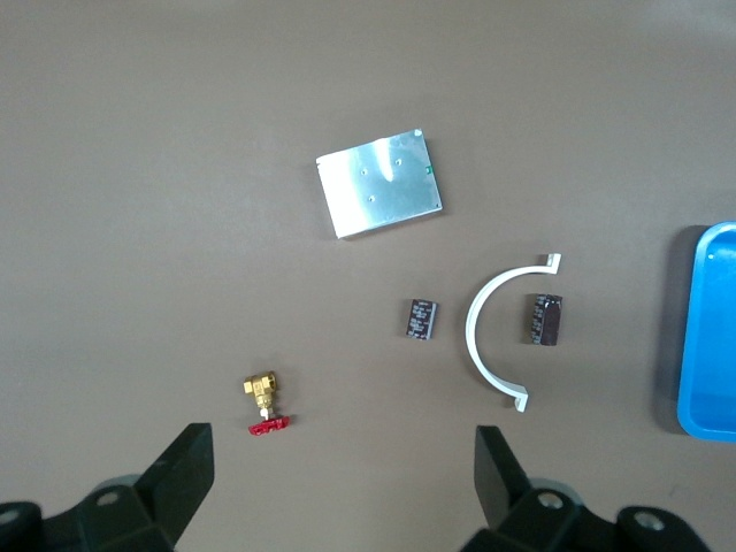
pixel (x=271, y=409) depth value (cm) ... 58
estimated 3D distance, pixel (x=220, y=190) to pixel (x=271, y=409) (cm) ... 29
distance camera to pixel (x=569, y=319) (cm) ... 56
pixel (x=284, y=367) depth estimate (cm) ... 59
